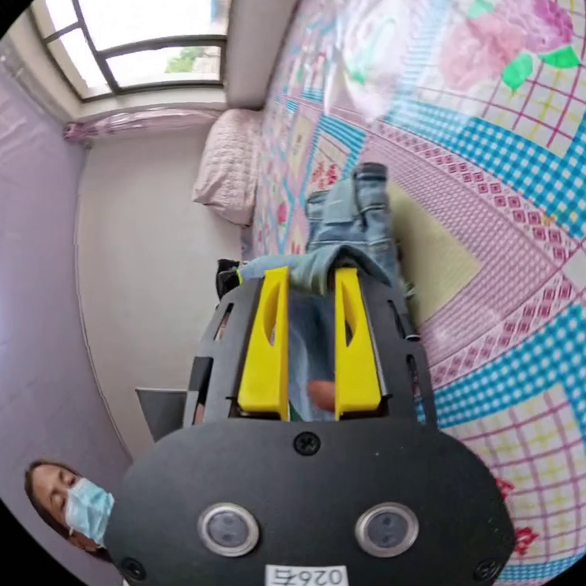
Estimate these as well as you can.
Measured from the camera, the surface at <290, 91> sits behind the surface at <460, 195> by 53.2 cm.
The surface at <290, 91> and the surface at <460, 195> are 90.6 cm apart.
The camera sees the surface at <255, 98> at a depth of 141.7 cm.
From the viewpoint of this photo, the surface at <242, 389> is 6.8 cm away.
